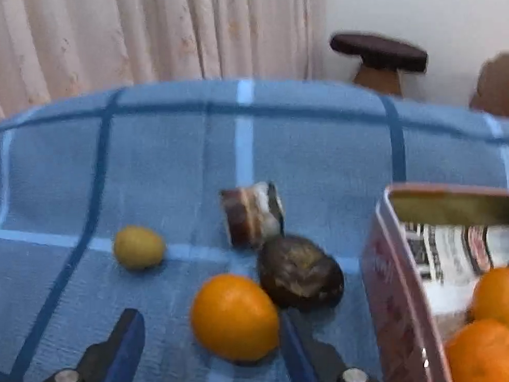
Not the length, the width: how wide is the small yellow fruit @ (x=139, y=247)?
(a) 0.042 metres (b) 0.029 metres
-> (b) 0.029 metres
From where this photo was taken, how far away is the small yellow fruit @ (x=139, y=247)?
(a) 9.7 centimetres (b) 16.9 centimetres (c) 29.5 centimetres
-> (b) 16.9 centimetres
